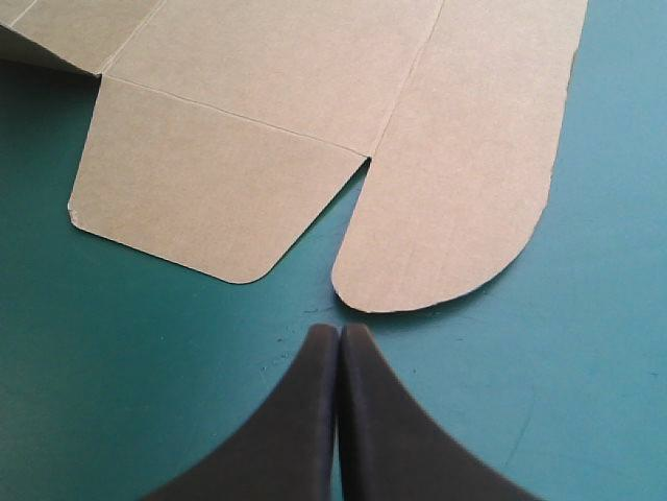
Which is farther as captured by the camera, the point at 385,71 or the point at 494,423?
the point at 385,71

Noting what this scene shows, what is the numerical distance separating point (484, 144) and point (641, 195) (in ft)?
0.284

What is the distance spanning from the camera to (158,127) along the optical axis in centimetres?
30.3

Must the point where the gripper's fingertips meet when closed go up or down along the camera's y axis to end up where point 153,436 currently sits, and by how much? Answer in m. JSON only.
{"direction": "down", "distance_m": 0.059}

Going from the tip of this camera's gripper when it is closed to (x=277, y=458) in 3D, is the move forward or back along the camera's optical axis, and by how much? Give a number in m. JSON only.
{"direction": "back", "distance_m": 0.054}

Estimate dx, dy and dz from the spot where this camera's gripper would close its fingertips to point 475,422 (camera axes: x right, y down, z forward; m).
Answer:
(0.061, 0.053, 0.103)

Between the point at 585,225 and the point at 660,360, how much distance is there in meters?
0.072

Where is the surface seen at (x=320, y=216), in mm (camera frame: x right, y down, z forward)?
(-6, -5, 276)

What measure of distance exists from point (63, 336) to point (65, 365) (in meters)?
0.014

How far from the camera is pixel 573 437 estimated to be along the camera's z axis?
22.2 centimetres

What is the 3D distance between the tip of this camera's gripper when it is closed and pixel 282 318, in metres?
0.129

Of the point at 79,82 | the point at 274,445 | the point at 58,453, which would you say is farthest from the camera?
the point at 79,82

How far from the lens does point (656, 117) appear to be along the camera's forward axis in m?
0.309

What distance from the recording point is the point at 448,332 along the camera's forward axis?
244mm

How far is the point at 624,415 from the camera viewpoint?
227 mm

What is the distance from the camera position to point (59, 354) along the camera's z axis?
0.242 metres

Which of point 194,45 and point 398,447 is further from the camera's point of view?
point 194,45

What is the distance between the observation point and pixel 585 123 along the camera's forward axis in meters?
0.305

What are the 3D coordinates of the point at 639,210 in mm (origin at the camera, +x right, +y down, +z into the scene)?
(163, -8, 276)

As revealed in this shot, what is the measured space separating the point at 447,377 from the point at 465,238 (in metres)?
0.071

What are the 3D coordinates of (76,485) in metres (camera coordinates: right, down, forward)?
(-0.107, 0.108, 0.217)

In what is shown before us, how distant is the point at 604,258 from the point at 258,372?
0.180 metres

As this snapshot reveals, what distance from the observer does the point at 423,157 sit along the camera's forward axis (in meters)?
0.291

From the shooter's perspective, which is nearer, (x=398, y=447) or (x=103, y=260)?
(x=398, y=447)

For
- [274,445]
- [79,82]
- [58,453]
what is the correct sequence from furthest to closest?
1. [79,82]
2. [58,453]
3. [274,445]

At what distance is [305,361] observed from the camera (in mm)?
98
